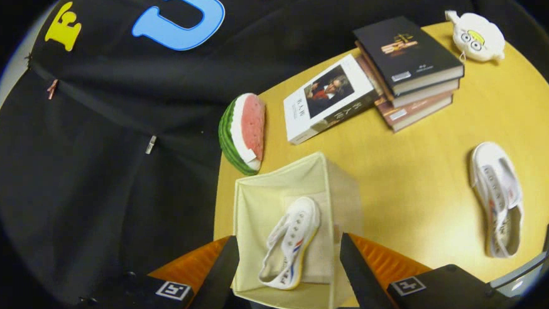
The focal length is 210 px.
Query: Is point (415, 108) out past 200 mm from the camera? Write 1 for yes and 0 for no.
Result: 1
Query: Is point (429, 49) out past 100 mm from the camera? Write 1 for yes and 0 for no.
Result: 1
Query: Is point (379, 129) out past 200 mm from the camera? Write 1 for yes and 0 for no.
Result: 1
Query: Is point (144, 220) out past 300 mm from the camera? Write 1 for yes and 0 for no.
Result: 1
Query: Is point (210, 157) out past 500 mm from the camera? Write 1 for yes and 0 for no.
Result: 1
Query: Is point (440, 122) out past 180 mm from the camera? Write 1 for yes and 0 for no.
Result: 1
